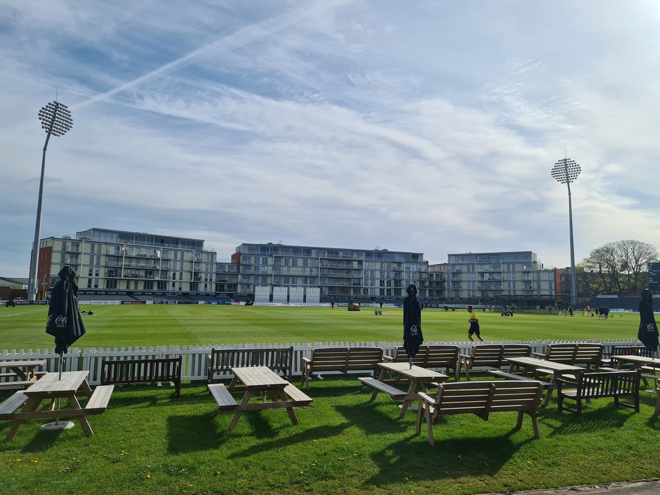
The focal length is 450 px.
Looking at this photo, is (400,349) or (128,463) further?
(400,349)

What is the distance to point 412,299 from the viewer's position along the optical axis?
32.5 ft

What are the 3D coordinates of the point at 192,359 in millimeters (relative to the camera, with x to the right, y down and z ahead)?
(-3590, 2950, 11697)

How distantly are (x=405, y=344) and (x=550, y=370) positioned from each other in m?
3.73

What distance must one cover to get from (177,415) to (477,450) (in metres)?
5.39

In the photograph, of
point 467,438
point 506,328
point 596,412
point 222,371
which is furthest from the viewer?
point 506,328

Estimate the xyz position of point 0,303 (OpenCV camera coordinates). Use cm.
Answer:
(-4517, 772, 6142)

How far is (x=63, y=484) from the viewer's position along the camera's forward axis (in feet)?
18.0

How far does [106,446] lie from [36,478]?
1195 millimetres

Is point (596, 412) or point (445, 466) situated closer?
point (445, 466)

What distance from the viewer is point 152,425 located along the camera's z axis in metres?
7.79

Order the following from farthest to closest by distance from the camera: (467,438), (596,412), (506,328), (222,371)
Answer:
(506,328) > (222,371) > (596,412) > (467,438)

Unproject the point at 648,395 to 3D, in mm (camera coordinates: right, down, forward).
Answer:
(7719, 3586, 10794)

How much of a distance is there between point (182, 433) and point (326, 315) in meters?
39.2

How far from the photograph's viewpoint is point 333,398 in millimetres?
9970

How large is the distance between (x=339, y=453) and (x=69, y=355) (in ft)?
25.0

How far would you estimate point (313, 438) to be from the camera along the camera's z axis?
7188mm

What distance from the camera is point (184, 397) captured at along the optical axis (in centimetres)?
991

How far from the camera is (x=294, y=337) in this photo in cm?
2289

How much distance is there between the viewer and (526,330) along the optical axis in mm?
30195

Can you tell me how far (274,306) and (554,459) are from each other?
7165 centimetres

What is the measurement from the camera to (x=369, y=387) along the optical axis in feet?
36.7

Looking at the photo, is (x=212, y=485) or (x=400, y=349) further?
(x=400, y=349)
